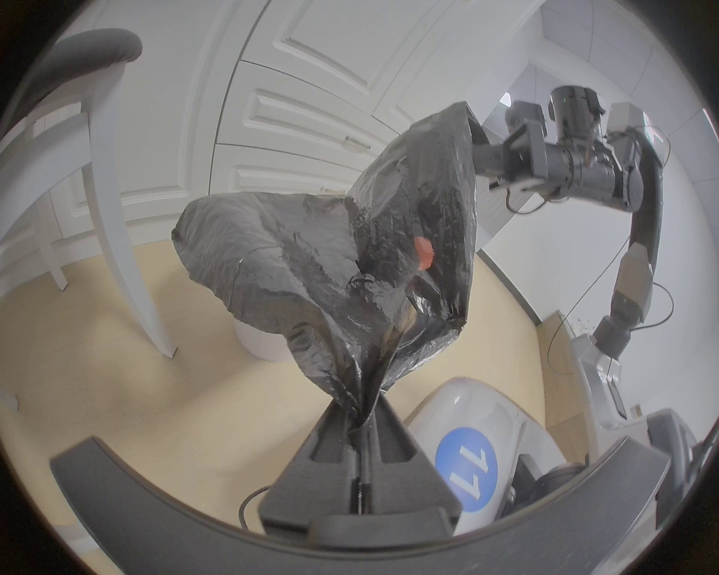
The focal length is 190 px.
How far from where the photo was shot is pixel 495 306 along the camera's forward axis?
131.8 cm

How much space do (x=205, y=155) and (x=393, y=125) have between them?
57.2cm

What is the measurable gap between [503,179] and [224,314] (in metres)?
0.51

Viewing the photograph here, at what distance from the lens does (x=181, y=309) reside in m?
0.32

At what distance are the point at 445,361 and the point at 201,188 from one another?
0.90m

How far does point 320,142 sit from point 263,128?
168 mm

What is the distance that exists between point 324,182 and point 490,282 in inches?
66.76

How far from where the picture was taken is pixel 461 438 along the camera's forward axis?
0.17 m

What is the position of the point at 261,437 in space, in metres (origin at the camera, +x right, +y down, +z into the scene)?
(-0.169, 0.257, 0.262)

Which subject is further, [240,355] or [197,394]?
[240,355]

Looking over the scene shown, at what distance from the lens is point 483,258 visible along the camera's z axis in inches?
78.12

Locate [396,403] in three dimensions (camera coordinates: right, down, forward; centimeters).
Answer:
(9.3, 28.8, 43.5)

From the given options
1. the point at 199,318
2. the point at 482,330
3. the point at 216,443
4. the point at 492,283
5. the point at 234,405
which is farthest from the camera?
the point at 492,283

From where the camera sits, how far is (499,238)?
1.84 m

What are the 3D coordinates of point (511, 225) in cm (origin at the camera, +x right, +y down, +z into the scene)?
(165.8, -67.8, 172.4)

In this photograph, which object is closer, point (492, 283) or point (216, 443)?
point (216, 443)

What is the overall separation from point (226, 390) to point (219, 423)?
0.06m

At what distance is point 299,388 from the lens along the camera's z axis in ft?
1.16

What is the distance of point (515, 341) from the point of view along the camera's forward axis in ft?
3.76

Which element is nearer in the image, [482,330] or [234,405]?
[234,405]

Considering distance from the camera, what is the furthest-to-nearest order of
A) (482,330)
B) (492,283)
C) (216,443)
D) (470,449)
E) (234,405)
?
(492,283)
(482,330)
(234,405)
(216,443)
(470,449)

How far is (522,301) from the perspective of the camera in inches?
70.21

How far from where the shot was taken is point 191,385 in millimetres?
252
